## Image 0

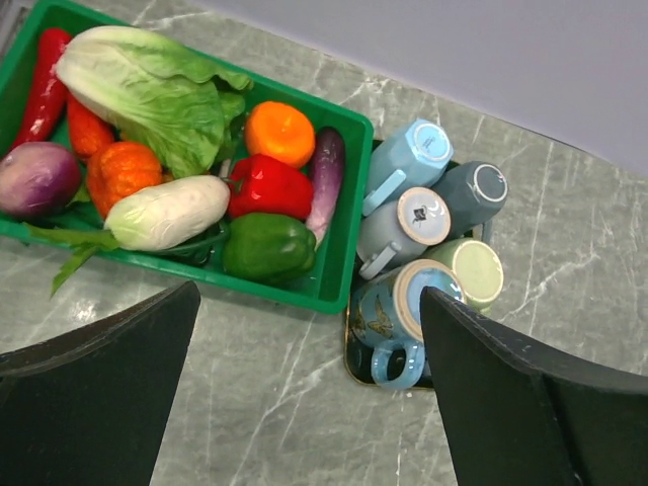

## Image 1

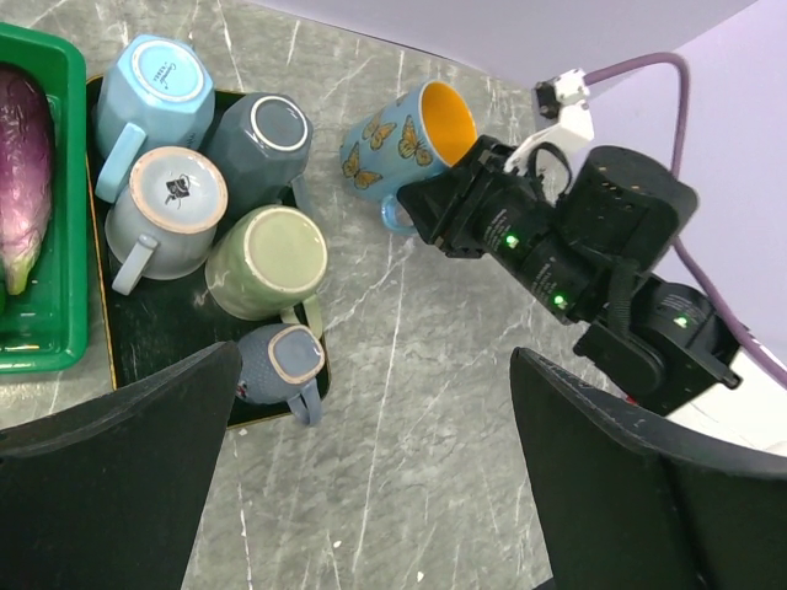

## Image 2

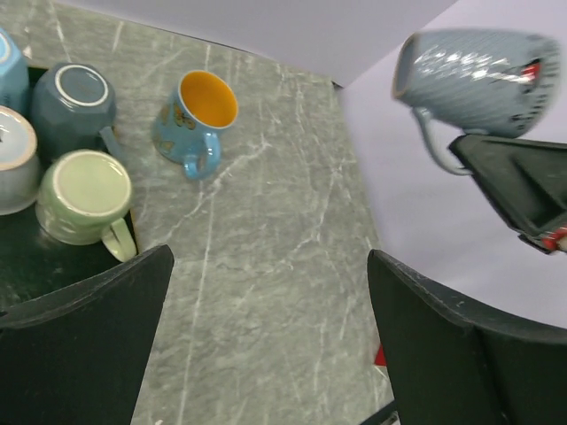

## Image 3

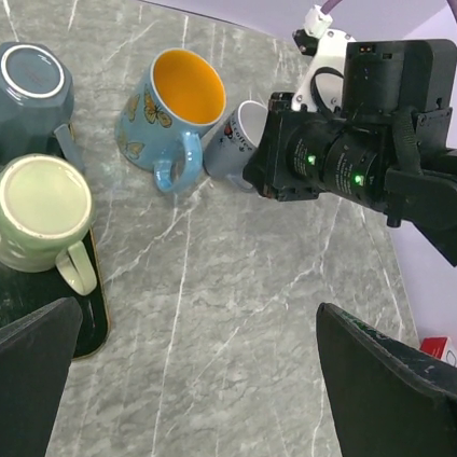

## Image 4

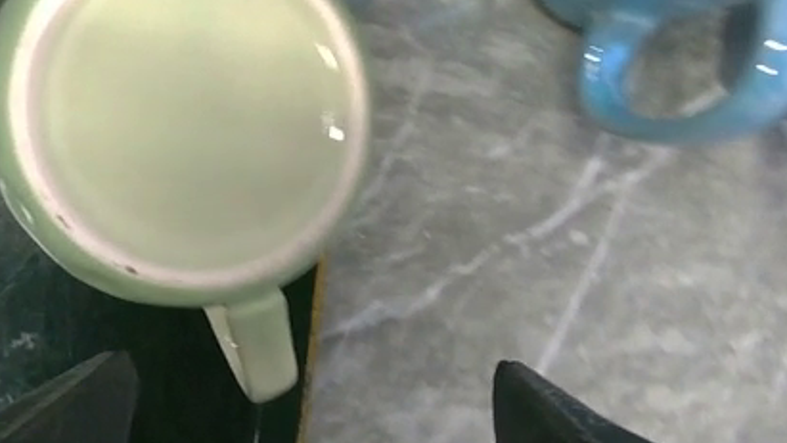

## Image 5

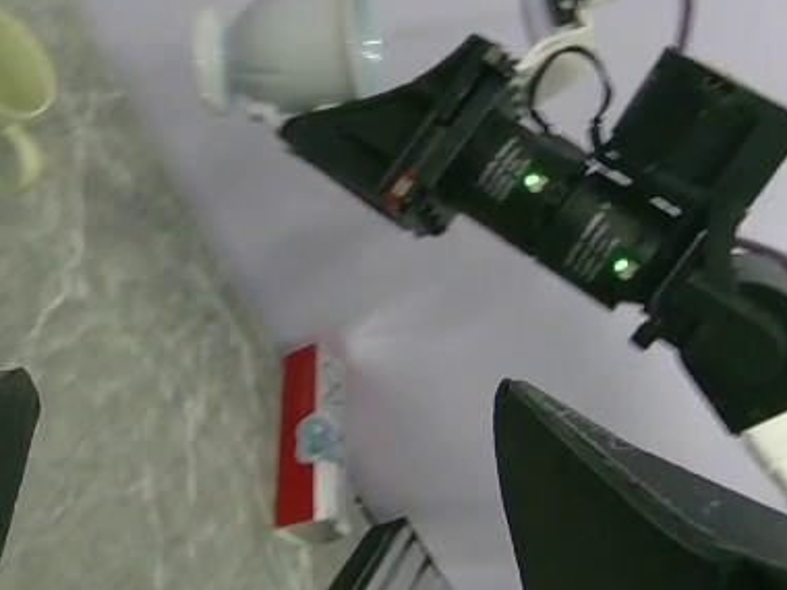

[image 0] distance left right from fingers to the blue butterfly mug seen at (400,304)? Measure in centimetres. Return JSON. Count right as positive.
{"right_cm": 7.7}
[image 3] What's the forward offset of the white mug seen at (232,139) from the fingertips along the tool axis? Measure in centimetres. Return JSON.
{"estimate_cm": 32.4}
